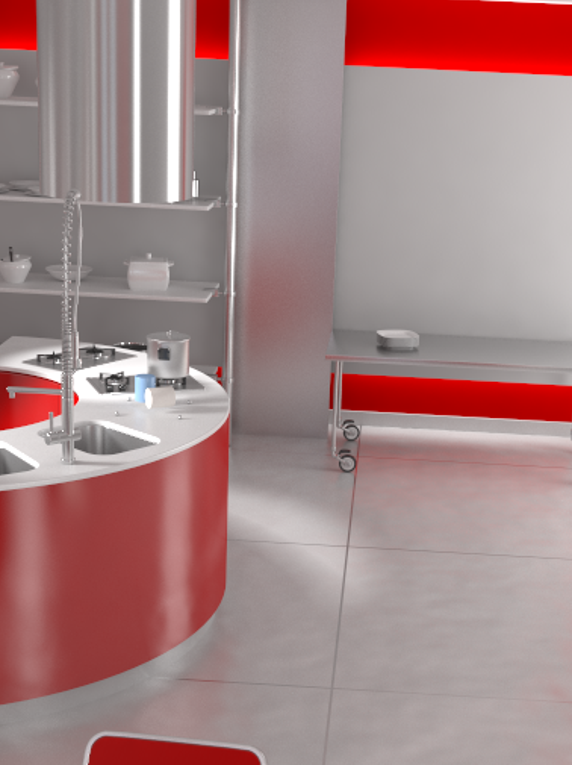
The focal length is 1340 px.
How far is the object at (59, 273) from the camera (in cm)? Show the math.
Endpoints: (47, 272), (92, 270)
Actual span ~ 26.6 cm
Span in pixels = sqrt((92 - 47)**2 + (272 - 270)**2) = 45 px
Depth = focal length * actual span / span in pixels = 1340 * 26.6 / 45 = 792.1 cm
